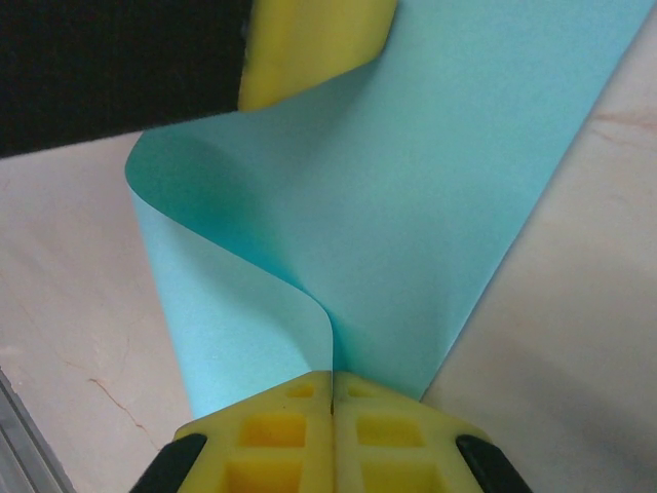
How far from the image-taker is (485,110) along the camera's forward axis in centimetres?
7.2

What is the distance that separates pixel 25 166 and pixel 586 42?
0.705ft

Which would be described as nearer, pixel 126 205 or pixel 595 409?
pixel 595 409

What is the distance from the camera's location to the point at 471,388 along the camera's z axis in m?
0.078

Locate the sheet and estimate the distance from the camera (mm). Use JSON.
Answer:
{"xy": [441, 196], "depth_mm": 78}

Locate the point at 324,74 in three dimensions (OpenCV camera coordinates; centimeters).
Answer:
(0.0, -2.7, 6.4)

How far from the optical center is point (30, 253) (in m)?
0.190

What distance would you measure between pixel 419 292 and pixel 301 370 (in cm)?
3.9

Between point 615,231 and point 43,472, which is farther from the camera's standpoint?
point 43,472

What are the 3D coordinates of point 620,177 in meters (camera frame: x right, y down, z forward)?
(0.046, -0.011, 0.062)

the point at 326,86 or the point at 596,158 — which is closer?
the point at 596,158

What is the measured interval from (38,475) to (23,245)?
12.5 cm

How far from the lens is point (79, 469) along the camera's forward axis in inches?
7.26

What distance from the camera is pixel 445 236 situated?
7.8cm

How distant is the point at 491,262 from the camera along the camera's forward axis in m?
0.074

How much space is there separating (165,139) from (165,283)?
45 mm

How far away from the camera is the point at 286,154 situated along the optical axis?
0.097 m

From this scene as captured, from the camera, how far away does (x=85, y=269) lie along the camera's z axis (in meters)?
0.160
